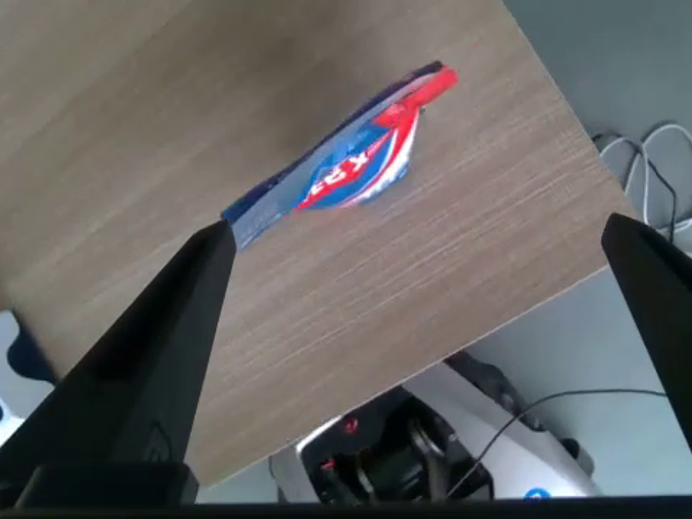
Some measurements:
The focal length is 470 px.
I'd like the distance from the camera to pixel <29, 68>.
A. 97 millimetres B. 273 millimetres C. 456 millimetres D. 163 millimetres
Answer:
C
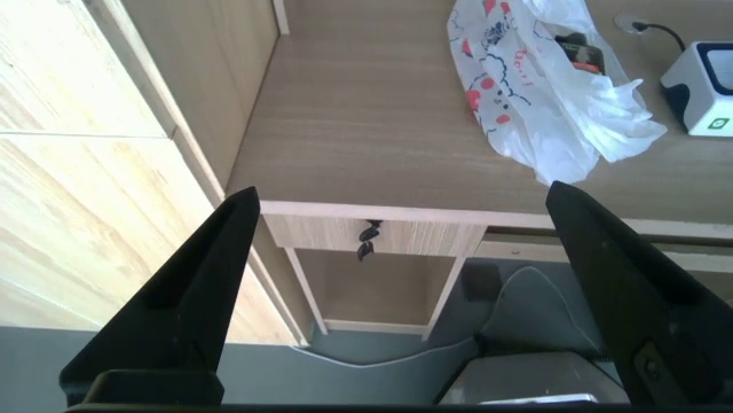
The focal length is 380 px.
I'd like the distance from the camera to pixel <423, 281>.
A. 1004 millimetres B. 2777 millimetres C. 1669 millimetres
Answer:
A
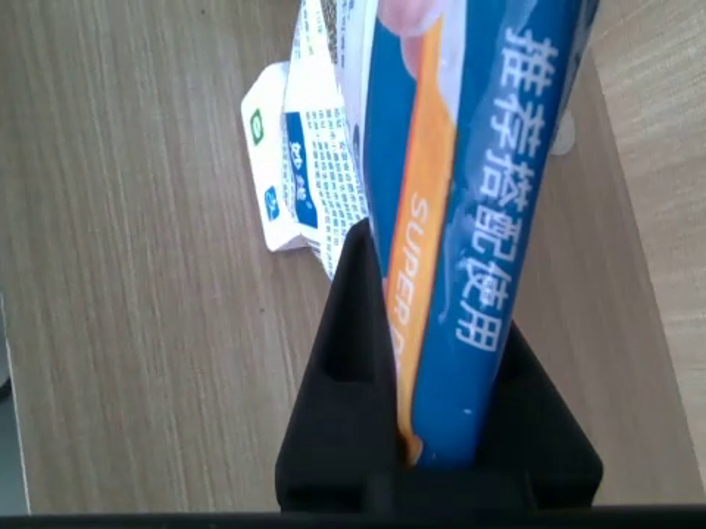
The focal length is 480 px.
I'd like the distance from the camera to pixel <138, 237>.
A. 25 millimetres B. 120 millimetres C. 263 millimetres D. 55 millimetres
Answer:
C
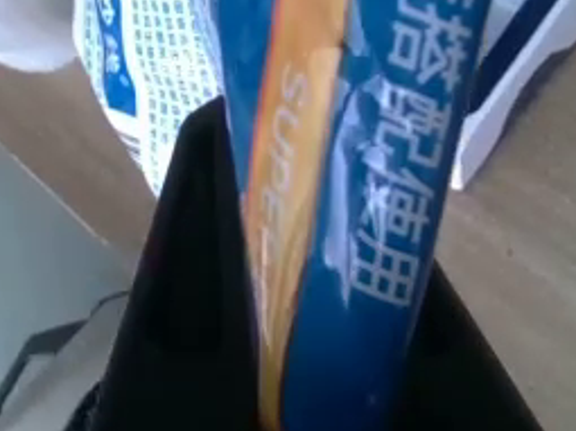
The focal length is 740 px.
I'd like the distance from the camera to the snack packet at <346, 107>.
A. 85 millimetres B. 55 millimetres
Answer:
B
